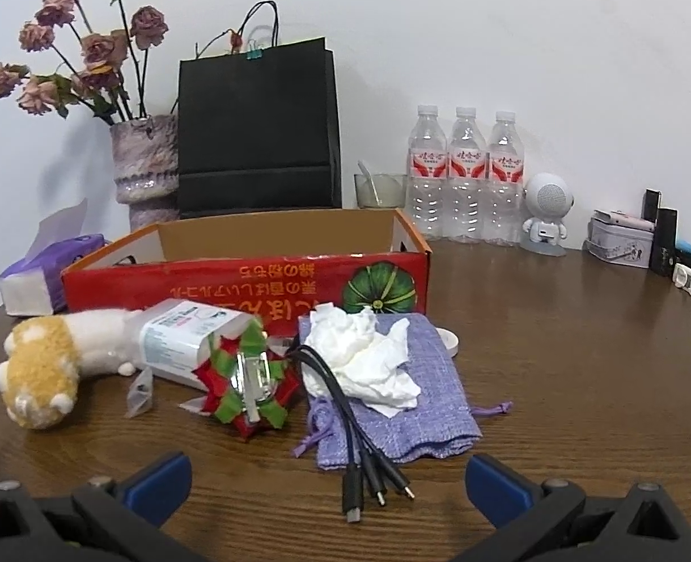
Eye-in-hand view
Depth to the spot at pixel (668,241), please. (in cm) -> 56 centimeters from the camera.
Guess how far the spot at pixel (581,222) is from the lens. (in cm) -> Roughly 69 centimeters.
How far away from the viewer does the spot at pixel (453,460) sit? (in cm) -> Roughly 21 centimeters from the viewpoint.
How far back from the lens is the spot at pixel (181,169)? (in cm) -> Somewhere near 64 centimeters.
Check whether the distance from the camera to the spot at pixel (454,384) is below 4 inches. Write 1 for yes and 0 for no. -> 0
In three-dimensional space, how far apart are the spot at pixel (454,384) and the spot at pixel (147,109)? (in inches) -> The distance is about 31 inches.
